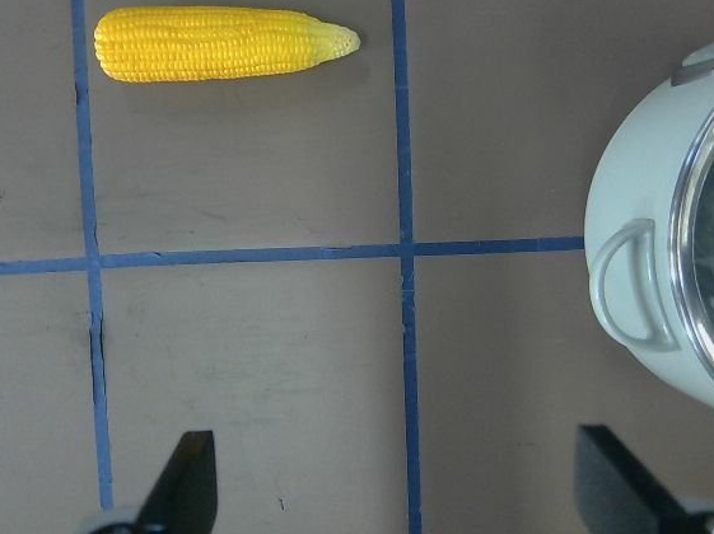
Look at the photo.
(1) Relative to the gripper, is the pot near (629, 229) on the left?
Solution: no
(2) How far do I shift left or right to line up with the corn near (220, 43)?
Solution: Close to 9.6 centimetres left.
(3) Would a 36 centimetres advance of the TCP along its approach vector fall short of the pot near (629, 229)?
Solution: no
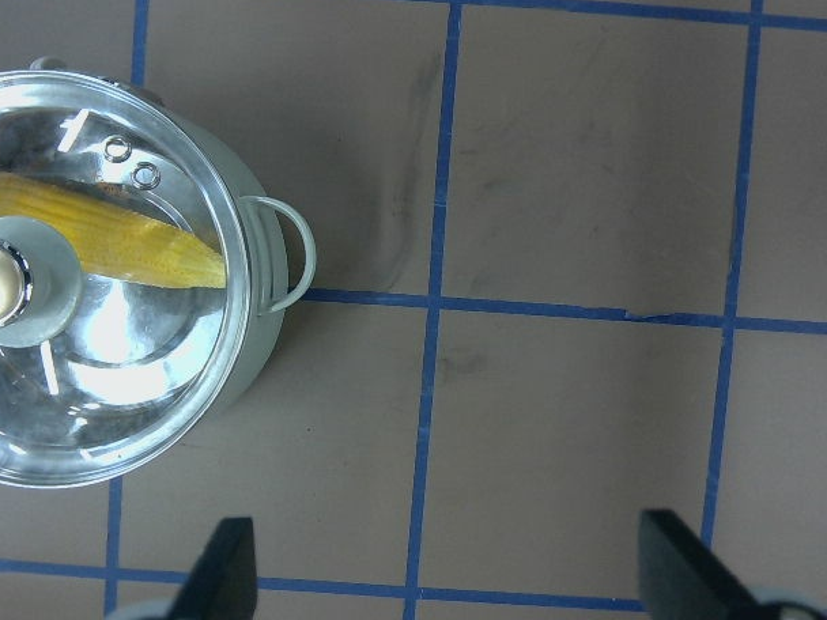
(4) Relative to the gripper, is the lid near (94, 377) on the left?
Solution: yes
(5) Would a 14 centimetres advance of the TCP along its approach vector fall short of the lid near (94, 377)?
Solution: yes
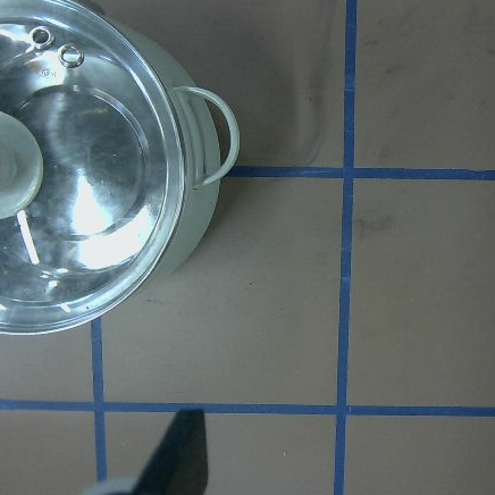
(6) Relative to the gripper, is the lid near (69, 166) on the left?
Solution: yes
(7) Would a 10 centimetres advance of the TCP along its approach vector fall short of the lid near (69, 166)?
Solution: yes
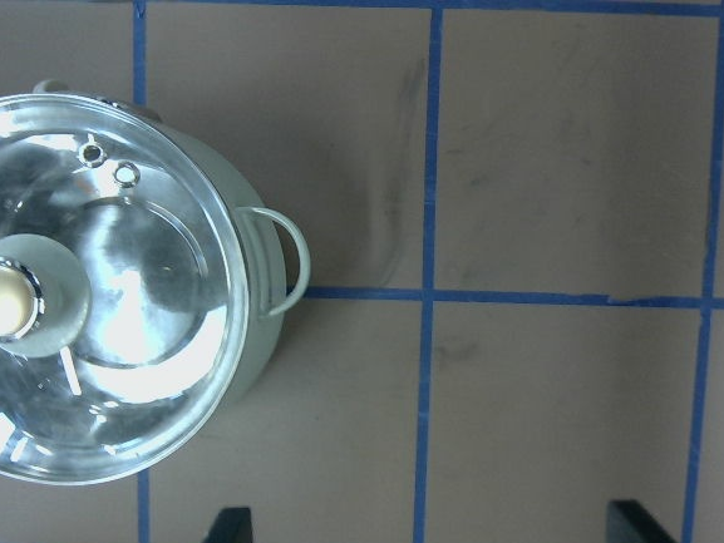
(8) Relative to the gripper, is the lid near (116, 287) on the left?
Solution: yes
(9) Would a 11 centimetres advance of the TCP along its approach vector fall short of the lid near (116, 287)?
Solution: yes
